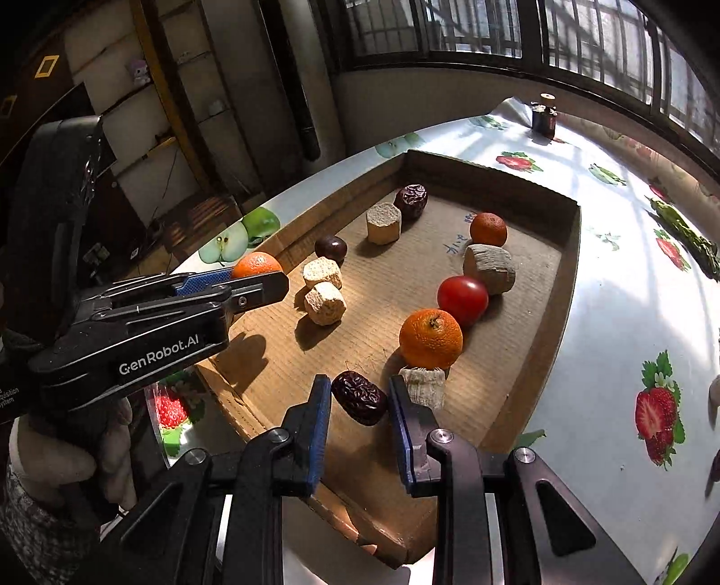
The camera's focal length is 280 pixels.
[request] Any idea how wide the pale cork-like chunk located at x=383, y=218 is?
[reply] The pale cork-like chunk located at x=383, y=218 measures 2.7cm across.
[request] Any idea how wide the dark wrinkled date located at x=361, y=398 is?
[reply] The dark wrinkled date located at x=361, y=398 measures 1.6cm across.
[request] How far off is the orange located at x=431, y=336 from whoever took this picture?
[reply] Measured from the camera, the orange located at x=431, y=336 is 13.2cm away.
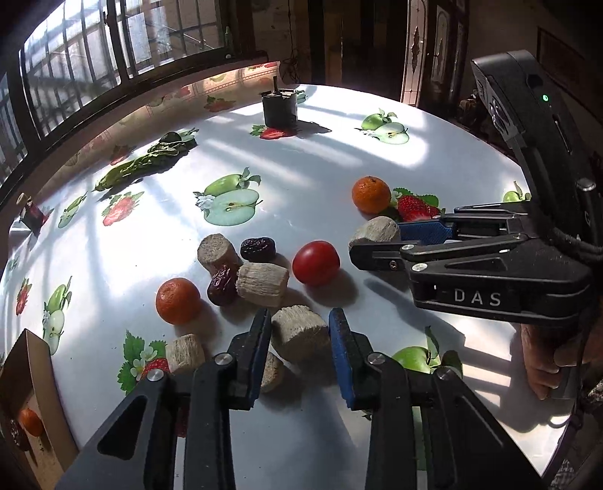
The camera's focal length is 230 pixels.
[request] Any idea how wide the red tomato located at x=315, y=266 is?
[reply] The red tomato located at x=315, y=266 measures 3.1cm across.
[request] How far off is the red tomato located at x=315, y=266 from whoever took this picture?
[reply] Measured from the camera, the red tomato located at x=315, y=266 is 14.3cm away.
